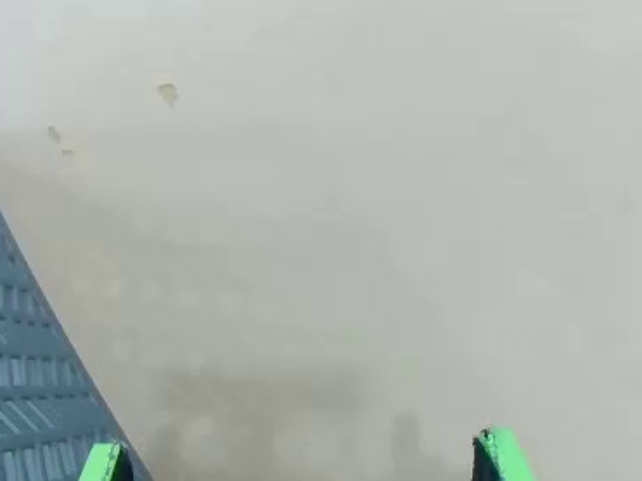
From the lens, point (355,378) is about 24.0 centimeters away.
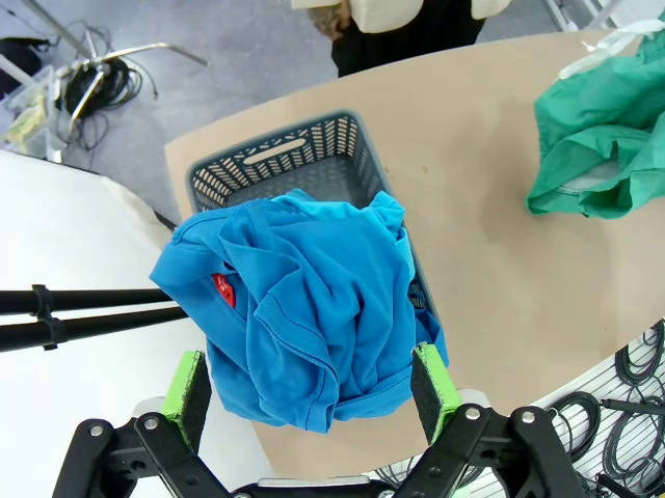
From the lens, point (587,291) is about 51.3 centimeters away.
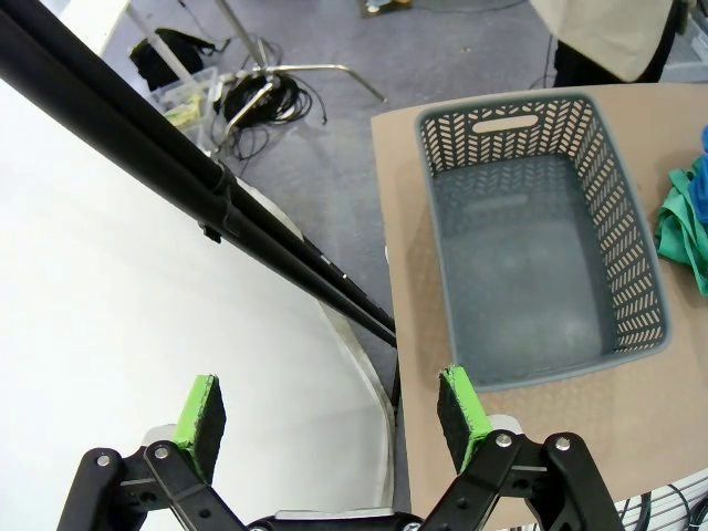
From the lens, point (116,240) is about 51.7 centimeters away.
